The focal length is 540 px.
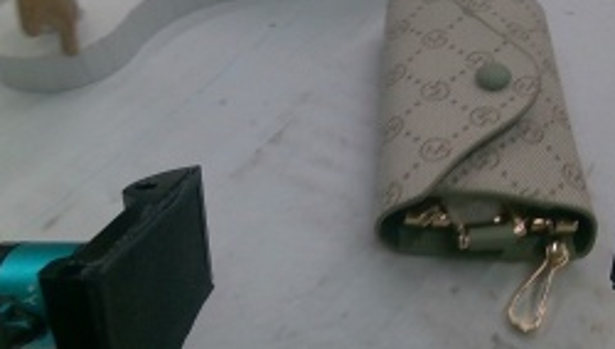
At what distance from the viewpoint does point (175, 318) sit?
0.301ft

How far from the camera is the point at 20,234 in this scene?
0.17 metres

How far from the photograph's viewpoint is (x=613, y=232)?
157 millimetres

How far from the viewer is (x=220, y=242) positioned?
16.6cm

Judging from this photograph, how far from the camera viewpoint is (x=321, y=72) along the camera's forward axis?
21.5 cm

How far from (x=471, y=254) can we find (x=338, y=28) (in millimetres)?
123

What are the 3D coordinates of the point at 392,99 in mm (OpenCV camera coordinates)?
(27, -24, 168)

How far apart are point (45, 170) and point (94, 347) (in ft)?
0.44

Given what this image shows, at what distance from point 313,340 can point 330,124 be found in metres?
0.08

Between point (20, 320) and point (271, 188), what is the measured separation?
0.10 metres

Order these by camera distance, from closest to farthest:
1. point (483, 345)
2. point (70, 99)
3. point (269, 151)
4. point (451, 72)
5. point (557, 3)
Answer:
point (483, 345) < point (451, 72) < point (269, 151) < point (70, 99) < point (557, 3)

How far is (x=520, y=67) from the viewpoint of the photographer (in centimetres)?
15.8

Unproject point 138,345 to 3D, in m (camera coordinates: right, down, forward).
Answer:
(-0.024, 0.025, 0.079)

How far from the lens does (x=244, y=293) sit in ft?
0.50

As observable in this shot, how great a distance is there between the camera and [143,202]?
93mm

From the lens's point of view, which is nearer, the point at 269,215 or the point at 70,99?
the point at 269,215

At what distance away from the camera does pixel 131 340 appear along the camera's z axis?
77mm

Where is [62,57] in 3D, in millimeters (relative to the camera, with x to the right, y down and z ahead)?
(-89, -43, 208)

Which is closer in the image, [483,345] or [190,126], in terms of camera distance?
[483,345]

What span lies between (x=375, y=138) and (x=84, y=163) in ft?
0.33

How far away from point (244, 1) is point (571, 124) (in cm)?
15.0

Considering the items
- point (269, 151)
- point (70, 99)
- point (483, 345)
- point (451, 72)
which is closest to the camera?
point (483, 345)

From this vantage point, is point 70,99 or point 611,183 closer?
point 611,183
